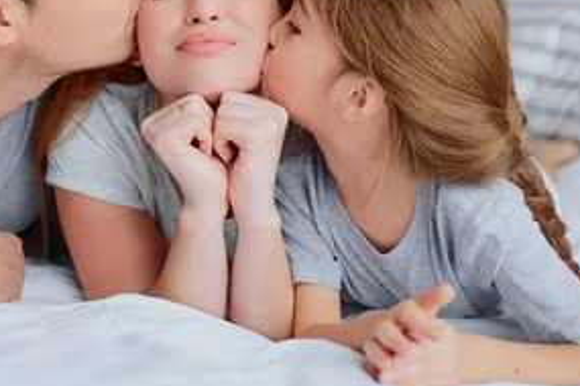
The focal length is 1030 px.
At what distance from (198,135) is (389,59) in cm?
21

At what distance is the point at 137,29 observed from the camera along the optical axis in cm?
122

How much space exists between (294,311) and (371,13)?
329 millimetres

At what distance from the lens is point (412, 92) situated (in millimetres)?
1048

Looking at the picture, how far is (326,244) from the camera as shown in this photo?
1165 mm

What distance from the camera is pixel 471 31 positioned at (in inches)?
41.9

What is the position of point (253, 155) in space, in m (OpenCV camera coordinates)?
(-0.04, -0.04, 1.08)

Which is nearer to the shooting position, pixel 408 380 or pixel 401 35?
pixel 408 380

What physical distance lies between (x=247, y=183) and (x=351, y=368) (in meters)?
0.27

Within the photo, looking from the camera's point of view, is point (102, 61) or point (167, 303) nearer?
point (167, 303)

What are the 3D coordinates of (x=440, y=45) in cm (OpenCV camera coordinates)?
(15, -15, 105)

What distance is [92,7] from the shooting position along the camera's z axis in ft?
3.85

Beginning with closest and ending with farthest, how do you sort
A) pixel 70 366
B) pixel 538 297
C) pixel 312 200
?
pixel 70 366
pixel 538 297
pixel 312 200

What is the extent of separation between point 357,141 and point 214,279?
0.70ft

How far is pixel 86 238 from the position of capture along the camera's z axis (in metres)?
1.23

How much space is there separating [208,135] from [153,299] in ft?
0.63

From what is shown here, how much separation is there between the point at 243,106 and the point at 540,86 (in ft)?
3.45

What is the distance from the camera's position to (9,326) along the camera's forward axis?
0.97 m

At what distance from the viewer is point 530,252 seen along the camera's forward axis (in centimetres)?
103

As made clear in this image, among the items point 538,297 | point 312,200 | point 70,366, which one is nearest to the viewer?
point 70,366

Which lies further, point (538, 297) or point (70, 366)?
point (538, 297)

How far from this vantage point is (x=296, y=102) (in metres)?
1.14

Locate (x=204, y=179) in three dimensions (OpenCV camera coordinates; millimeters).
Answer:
(-91, -14, 1091)
